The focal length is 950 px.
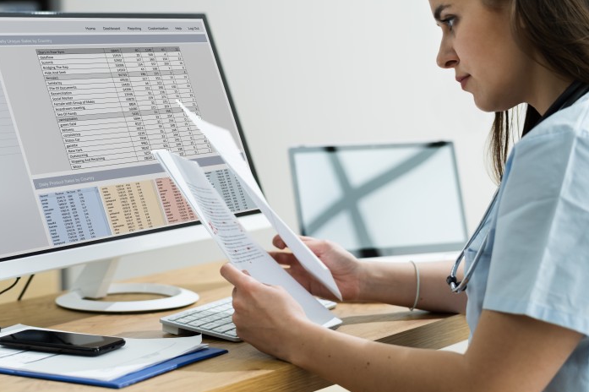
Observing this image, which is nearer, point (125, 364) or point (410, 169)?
point (125, 364)

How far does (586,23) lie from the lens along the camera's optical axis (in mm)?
1088

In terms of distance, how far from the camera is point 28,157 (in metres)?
1.36

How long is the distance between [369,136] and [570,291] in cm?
249

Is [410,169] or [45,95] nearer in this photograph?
[45,95]

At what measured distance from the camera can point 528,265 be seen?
0.95 meters

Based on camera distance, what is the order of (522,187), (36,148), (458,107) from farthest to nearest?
1. (458,107)
2. (36,148)
3. (522,187)

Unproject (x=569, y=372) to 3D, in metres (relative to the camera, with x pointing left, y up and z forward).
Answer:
(-0.28, -0.18, 1.00)

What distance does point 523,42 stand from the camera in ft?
3.66

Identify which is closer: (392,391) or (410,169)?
(392,391)

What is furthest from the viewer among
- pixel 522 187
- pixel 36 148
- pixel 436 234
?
pixel 436 234

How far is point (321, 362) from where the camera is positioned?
3.55 ft

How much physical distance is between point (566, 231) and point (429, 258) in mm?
985

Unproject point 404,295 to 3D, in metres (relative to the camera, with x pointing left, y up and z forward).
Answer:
(-0.16, -0.15, 1.45)

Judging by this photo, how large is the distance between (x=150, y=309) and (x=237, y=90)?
2028 mm

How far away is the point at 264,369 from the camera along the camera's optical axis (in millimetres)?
1089

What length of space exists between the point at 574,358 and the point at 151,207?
76 cm

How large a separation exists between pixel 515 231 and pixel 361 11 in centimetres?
248

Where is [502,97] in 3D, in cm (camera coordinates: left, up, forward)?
(-25, 12, 117)

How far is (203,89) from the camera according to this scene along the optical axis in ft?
5.43

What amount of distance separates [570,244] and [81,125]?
79 cm

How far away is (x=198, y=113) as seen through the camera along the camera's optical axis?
1637mm

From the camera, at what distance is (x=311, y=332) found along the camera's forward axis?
1101 millimetres
